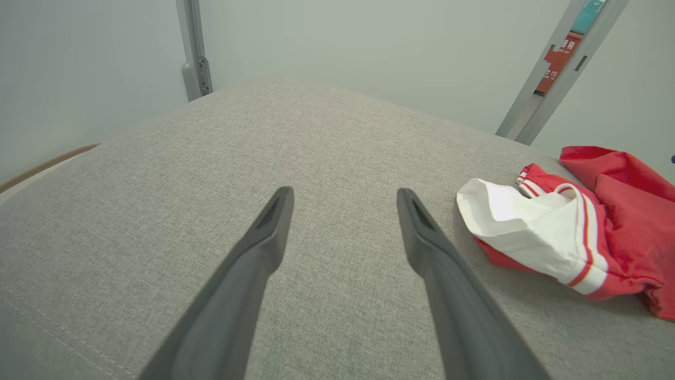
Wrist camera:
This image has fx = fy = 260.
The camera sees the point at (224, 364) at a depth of 2.2 inches.
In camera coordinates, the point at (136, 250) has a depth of 7.4 inches.
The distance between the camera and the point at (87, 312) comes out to 6.3 inches.
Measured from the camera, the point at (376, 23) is 25.7 inches away.
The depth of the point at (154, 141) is 11.1 inches.
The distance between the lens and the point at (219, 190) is 9.3 inches.
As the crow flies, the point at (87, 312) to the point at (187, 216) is 3.5 inches.
